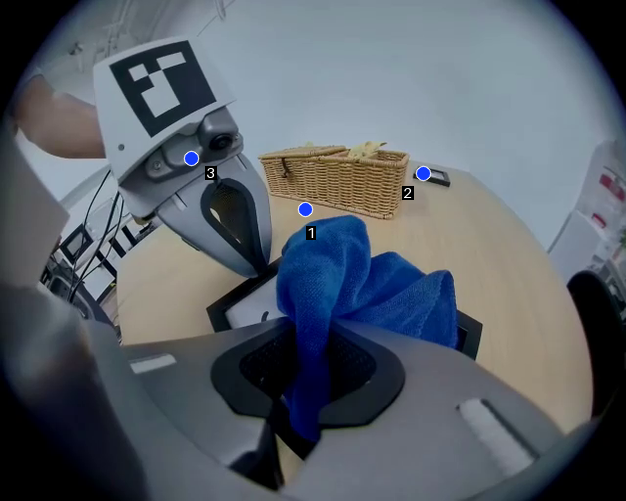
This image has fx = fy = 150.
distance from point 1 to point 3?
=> 21.1 cm
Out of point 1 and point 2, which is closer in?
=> point 1
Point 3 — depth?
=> 7.7 cm
